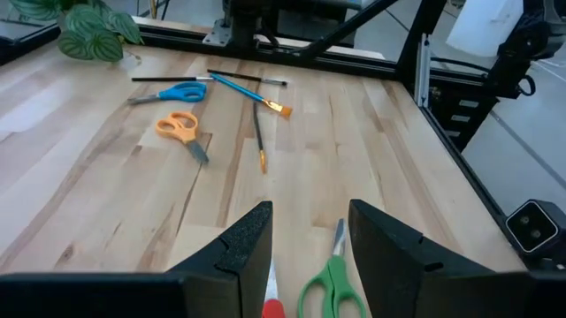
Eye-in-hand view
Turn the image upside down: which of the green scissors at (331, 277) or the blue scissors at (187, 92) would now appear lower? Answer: the blue scissors
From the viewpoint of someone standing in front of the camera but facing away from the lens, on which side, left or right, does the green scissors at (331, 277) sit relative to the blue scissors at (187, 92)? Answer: right
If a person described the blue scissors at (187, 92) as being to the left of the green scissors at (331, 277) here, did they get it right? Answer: yes
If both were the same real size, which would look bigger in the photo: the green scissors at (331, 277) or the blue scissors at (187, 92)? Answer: the green scissors
